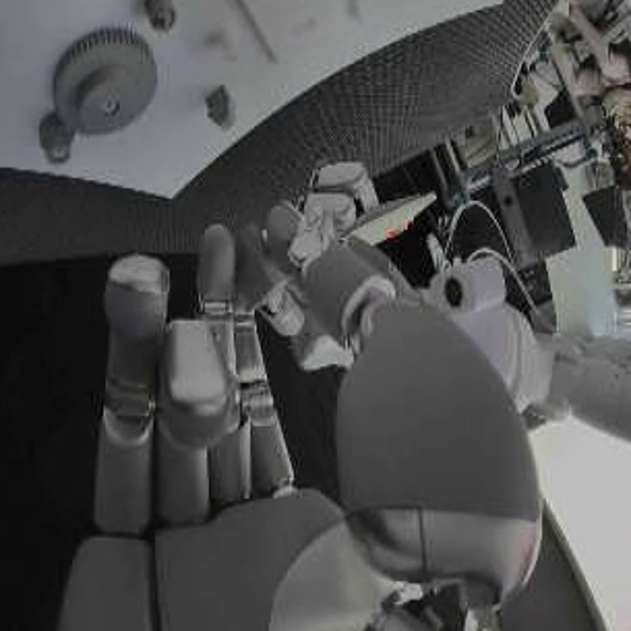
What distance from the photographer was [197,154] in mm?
239

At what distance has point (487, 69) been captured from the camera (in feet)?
0.957

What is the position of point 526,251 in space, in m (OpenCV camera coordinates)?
(0.845, -0.212, 0.933)

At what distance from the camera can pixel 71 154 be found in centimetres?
13.7

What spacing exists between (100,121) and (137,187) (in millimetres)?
125

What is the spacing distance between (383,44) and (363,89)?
6.7 cm

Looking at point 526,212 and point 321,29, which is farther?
point 526,212

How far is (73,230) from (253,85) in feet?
0.702

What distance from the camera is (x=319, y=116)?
0.292 meters

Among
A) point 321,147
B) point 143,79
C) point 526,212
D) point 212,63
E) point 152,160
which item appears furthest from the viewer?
point 526,212

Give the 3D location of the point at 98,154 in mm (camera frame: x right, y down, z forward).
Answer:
(-160, -100, 156)

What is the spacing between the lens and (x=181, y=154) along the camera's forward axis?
222mm

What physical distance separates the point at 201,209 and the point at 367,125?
253 mm

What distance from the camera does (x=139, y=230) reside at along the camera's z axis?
0.310 meters

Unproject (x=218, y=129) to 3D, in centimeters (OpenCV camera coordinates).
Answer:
(-8.5, -13.6, 22.1)

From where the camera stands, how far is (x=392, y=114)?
13.93 inches

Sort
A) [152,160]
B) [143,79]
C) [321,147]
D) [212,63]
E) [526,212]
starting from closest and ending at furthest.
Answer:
1. [143,79]
2. [212,63]
3. [152,160]
4. [321,147]
5. [526,212]

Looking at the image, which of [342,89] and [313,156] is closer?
[342,89]

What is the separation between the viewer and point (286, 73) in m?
0.197

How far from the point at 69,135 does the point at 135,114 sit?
0.140 feet

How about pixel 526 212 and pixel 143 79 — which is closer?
pixel 143 79

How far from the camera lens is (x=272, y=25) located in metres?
0.141

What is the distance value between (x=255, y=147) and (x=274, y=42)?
0.471 ft
